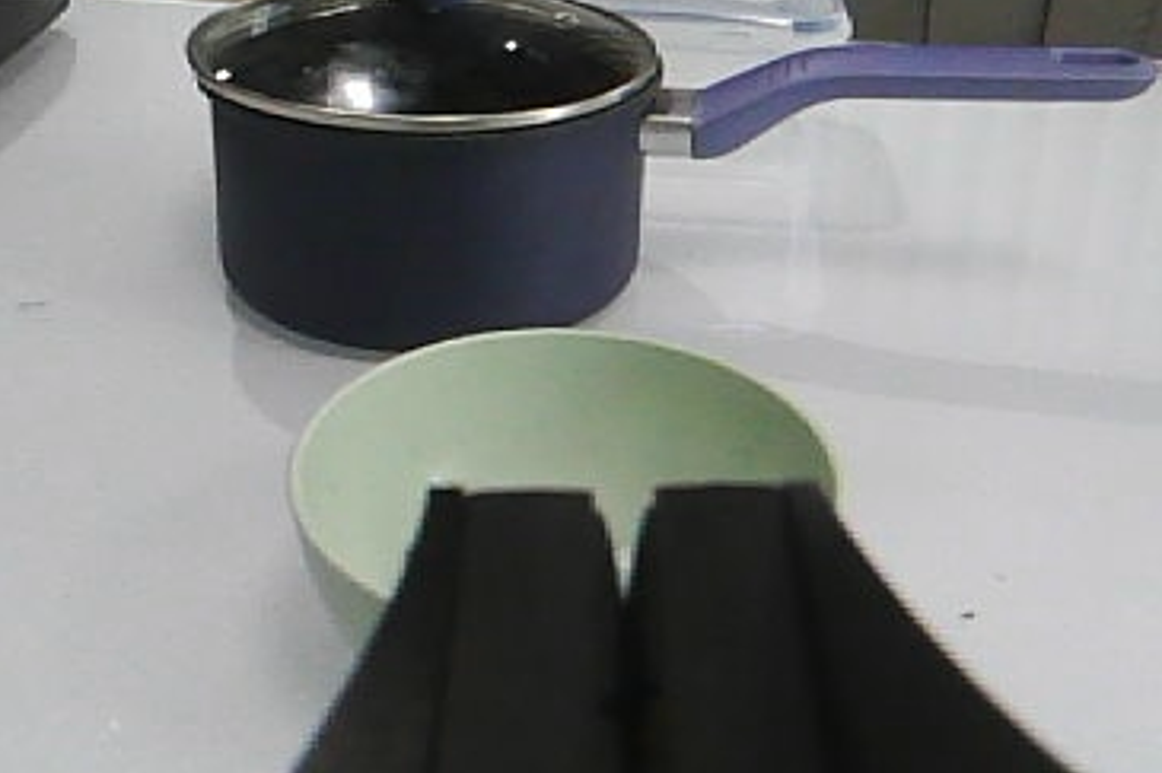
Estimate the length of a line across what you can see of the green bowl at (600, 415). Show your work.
True span ≈ 13.2 cm
Opposite edges: (298, 513), (781, 397)
Span in the image = √((781 − 298)² + (513 − 397)²) = 497 px
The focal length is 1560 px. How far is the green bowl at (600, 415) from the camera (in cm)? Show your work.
Depth = focal length × true span ÷ span in the image = 1560 × 13.2 ÷ 497 = 41.4 cm
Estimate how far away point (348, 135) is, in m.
0.510
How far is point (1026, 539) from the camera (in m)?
0.470
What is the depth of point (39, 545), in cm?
44.3
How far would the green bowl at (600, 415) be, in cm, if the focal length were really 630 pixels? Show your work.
Depth = focal length × true span ÷ span in the image = 630 × 13.2 ÷ 497 = 16.7 cm
